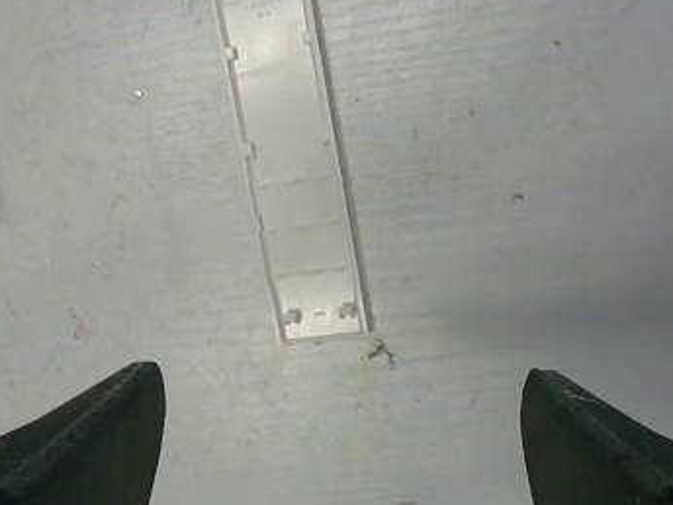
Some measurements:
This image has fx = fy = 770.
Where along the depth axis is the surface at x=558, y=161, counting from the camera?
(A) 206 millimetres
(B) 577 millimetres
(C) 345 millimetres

(A)

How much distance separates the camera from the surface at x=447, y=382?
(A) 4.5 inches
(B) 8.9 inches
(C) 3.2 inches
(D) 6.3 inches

(B)

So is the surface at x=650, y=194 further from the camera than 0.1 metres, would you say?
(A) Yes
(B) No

(A)

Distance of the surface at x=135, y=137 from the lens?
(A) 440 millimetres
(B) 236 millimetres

(B)

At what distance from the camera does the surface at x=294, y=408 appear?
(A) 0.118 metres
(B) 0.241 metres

(B)

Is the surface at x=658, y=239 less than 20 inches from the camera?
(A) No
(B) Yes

(B)

